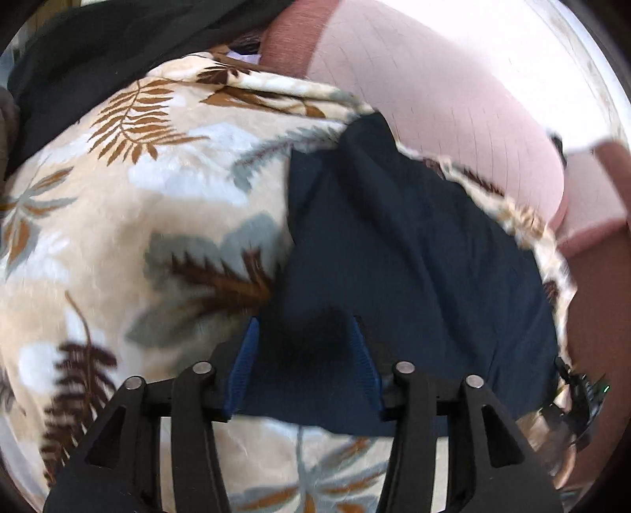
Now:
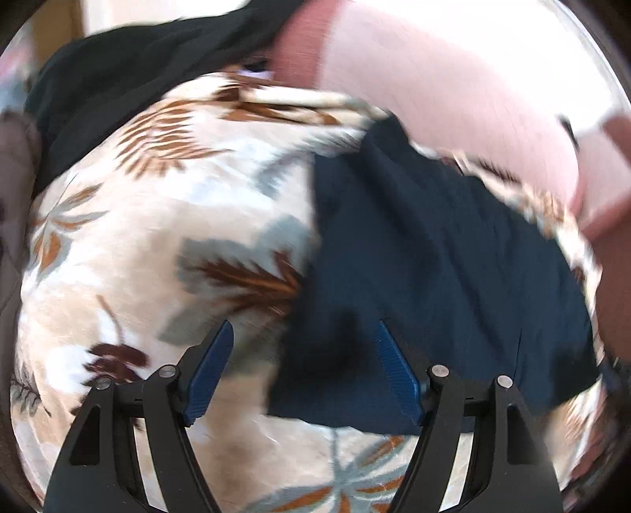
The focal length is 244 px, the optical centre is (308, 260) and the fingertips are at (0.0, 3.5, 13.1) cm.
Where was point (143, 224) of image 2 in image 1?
[113, 214]
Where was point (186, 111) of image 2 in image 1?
[167, 92]
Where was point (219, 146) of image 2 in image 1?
[196, 132]
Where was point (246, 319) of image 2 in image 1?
[212, 322]
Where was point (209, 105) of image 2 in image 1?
[191, 87]
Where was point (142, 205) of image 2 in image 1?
[113, 193]
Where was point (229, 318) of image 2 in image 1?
[195, 321]
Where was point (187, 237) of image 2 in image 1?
[157, 231]
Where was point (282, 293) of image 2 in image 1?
[250, 296]
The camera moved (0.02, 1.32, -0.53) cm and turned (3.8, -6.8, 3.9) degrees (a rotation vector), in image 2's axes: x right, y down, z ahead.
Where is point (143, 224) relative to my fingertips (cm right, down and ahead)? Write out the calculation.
In image 1: (113, 214)
Lens distortion: large, but it mostly cancels out here
Corrected for the turn = (113, 214) rotated by (-3.8, 6.8, -3.9) degrees = (156, 245)
Disparity in y = 245 - 224 = 21 px
Pixels from centre = 245 - 260 = -15 px
Depth = (focal length * move down - pixels from centre * move ahead) / disparity = (244 * 1.32 - (-15) * (-0.53)) / 21 = (322.08 - 7.95) / 21 = 314.13 / 21 = 15.0 cm
Right of the camera: about -12.3 cm
Down from the camera: about -2.6 cm
From the fingertips = (right, down, depth) - fingertips = (-12.3, -2.6, 15.0) - (0.0, 3.5, 13.1) = (-12.3, -6.1, 1.9) cm
Is that point where the fingertips would close? no
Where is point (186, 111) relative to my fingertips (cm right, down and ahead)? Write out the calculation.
In image 1: (167, 92)
Lens distortion: too large to triangulate
Estimated depth: about 21.7 cm
Right of the camera: about -14.0 cm
Down from the camera: about -17.1 cm
From the fingertips = (right, down, depth) - fingertips = (-14.0, -17.1, 21.7) - (0.0, 3.5, 13.1) = (-14.0, -20.6, 8.6) cm
Is that point where the fingertips would close? no
